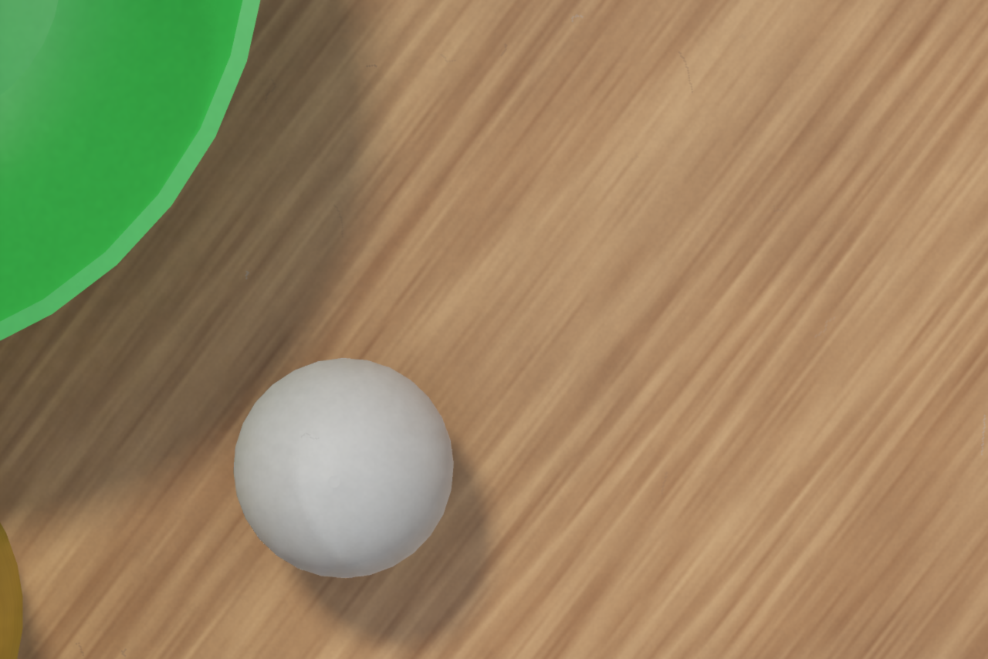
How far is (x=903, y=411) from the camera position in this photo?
0.350 meters

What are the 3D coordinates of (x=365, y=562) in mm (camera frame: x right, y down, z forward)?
(-24, 44, 317)

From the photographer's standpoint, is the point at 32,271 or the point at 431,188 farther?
the point at 431,188

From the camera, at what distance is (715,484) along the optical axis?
0.351 m

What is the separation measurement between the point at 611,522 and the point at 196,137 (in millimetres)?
121

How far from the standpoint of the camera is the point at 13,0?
1.124ft

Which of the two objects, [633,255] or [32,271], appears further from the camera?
[633,255]

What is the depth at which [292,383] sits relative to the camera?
319 mm

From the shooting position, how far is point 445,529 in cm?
35.1

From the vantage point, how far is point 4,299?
0.310m

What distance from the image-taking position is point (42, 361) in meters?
0.349

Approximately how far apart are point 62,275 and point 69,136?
4.5 cm

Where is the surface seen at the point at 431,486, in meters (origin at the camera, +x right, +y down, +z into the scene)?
(-0.012, 0.030, 0.317)

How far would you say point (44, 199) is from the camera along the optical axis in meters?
0.332

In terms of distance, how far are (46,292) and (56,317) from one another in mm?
50

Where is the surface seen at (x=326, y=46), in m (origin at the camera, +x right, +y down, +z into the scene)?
(-0.035, -0.058, 0.347)

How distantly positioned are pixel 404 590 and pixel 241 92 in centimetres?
10.9

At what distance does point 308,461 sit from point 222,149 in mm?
77

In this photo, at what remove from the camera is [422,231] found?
1.143 ft

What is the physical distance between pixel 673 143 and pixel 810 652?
110 mm

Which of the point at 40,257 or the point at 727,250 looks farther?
the point at 727,250
